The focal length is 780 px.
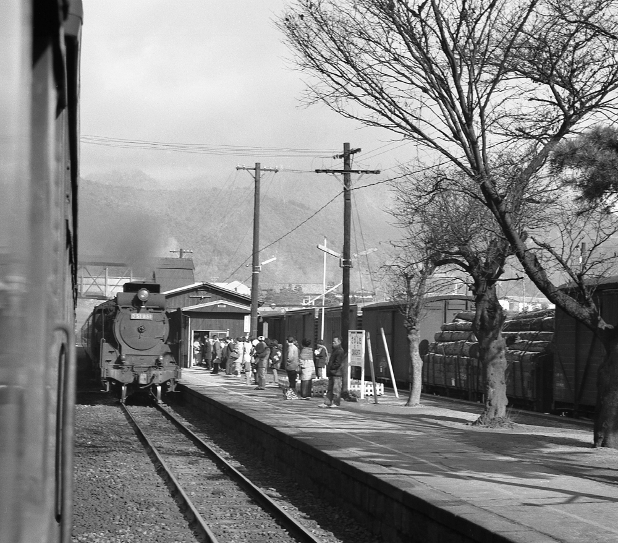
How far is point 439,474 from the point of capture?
900cm

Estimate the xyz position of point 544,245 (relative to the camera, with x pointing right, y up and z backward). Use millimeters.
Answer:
(3744, 418, -12414)

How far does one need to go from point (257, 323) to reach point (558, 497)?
26.6m

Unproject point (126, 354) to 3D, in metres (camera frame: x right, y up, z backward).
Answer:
(-5.23, -2.36, -22.31)

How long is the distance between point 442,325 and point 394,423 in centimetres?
1135

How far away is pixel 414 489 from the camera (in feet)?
25.5

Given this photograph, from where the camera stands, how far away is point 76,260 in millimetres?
5918

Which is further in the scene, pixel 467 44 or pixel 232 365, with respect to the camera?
pixel 232 365

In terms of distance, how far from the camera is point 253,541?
8.16m

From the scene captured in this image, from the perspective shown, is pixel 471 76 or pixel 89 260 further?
pixel 89 260

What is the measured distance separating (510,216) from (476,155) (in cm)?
111

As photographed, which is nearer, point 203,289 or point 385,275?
point 385,275

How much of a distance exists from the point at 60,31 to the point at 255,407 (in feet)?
54.3

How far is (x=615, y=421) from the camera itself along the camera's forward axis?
11273 mm

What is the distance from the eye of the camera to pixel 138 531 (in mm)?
8531

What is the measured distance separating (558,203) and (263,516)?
8656 mm

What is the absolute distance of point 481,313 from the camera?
49.4 ft

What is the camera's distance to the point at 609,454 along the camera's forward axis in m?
11.0

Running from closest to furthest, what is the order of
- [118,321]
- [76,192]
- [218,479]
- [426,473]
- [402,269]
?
[76,192] < [426,473] < [218,479] < [402,269] < [118,321]

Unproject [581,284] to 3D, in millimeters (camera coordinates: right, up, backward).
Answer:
(4189, -204, -11969)

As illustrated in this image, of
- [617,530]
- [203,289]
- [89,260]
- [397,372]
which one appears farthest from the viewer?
[203,289]

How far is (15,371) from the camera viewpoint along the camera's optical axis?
5.31 feet

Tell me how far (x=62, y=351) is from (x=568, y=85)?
36.2 ft
